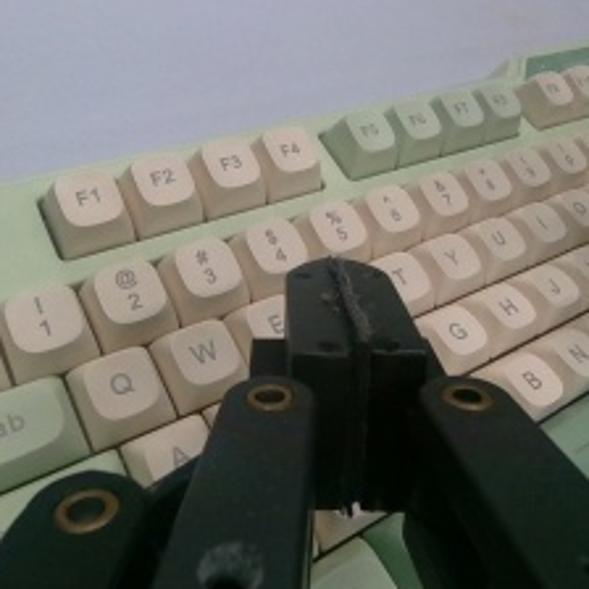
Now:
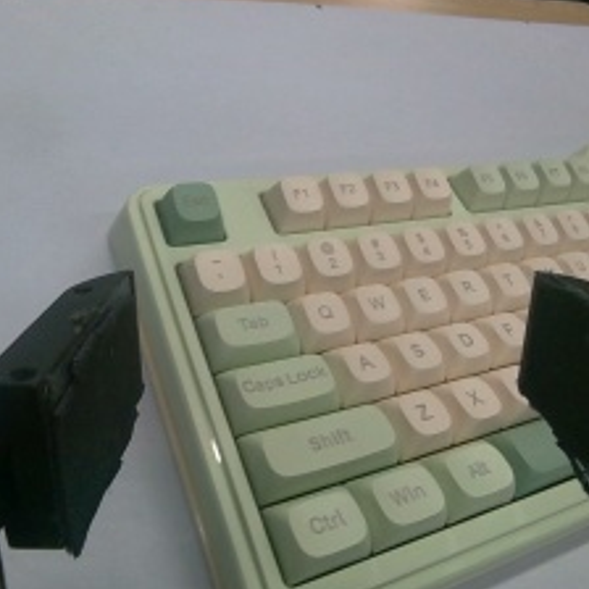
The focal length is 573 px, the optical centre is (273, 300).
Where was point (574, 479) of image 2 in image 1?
hidden
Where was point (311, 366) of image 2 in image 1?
hidden
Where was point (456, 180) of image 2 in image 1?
[329, 137]
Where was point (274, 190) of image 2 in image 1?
[50, 196]
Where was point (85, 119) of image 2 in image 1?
out of view
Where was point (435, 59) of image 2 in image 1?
out of view
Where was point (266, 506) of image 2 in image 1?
out of view
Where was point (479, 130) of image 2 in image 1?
[380, 52]
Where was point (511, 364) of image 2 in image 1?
hidden
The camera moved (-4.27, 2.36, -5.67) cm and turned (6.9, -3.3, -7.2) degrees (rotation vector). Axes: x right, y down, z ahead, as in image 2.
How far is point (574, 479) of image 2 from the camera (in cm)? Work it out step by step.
In image 1: hidden, so can't triangulate
Depth ~ 16.3 cm
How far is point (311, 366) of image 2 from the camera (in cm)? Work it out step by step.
In image 1: hidden, so can't triangulate
Depth ~ 15.9 cm
